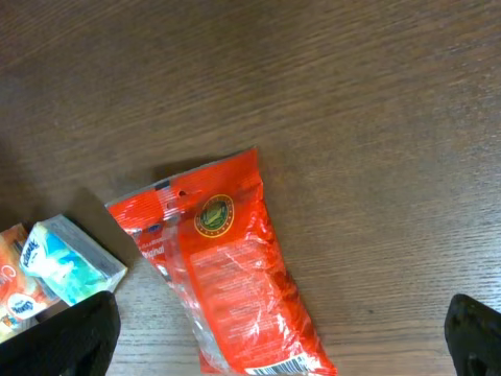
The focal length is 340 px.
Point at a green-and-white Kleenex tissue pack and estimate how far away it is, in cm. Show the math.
Location: (65, 259)
Edges: (30, 234), (107, 290)
Span in the image = √((107 − 30)² + (290 − 234)²) = 95 px
True span ≈ 7.4 cm
Depth = focal length × true span / span in the image = 340 × 7.4 / 95 = 26.5 cm
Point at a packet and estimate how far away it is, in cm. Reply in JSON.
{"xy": [23, 292], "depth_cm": 28.3}
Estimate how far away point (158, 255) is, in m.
0.225
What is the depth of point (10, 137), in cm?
27.9
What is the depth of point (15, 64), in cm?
25.8
